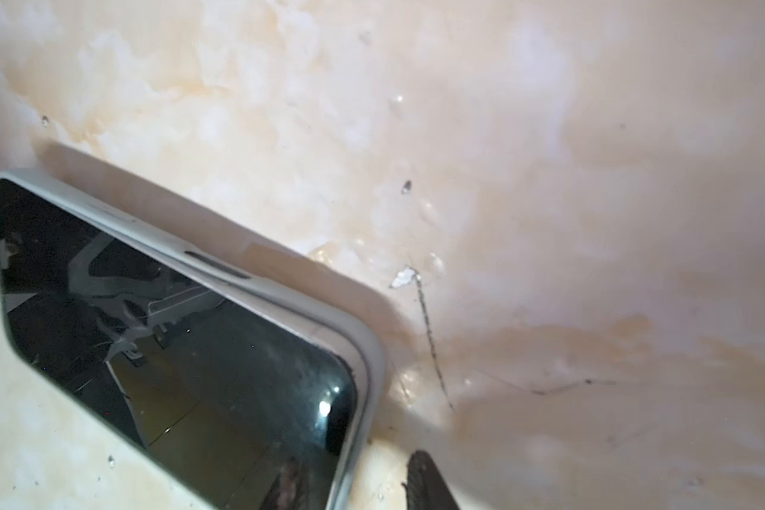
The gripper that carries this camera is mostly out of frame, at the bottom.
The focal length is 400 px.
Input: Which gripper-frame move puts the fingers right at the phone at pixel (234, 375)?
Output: 1.3 in to the left, 0.3 in up, 0.9 in forward
